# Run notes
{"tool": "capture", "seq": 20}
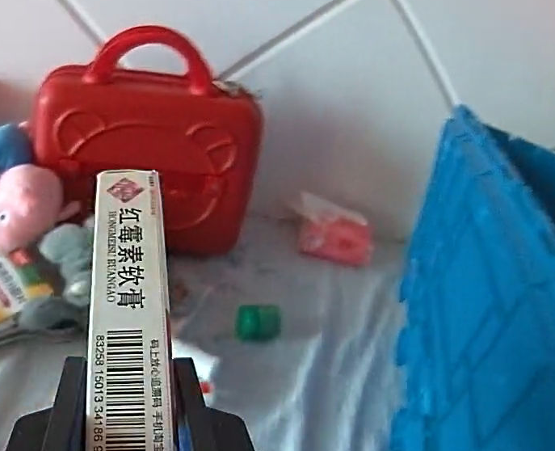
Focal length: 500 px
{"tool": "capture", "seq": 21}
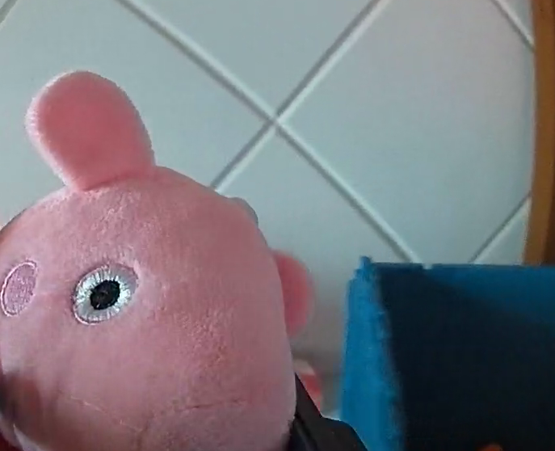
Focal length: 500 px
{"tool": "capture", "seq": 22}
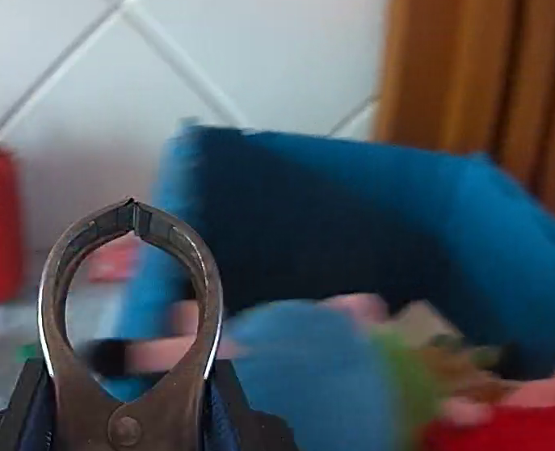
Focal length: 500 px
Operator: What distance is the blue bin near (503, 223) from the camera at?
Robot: 54.2 cm.
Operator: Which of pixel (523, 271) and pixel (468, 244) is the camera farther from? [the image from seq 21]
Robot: Pixel (468, 244).
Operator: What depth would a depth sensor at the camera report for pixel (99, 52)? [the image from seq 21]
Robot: 65.8 cm.
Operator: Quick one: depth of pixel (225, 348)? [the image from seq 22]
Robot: 19.9 cm.
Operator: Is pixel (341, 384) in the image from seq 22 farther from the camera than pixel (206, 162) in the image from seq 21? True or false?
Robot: False.
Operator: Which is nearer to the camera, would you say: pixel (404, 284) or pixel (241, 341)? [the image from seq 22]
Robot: Pixel (241, 341).
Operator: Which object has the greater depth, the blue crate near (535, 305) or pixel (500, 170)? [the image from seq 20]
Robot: Pixel (500, 170).
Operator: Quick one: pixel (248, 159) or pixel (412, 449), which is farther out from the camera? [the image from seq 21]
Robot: Pixel (248, 159).
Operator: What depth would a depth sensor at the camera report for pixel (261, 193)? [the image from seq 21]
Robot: 75.2 cm.
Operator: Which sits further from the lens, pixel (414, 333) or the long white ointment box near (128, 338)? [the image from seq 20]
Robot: Pixel (414, 333).
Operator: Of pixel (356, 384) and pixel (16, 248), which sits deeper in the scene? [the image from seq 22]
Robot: Pixel (16, 248).
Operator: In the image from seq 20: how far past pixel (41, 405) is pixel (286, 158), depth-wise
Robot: 40.0 cm.
